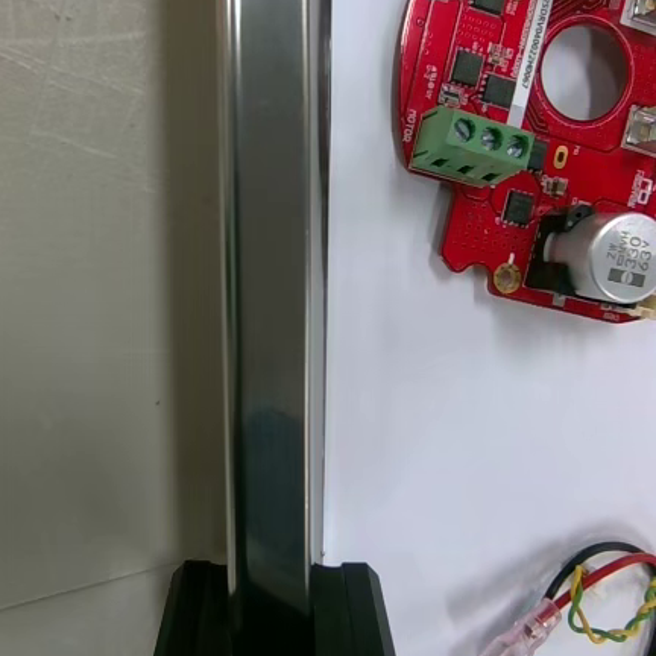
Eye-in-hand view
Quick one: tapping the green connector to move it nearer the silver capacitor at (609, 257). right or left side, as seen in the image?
Left.
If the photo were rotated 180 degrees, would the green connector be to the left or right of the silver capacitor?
Right.
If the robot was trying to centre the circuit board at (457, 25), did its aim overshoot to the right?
No.
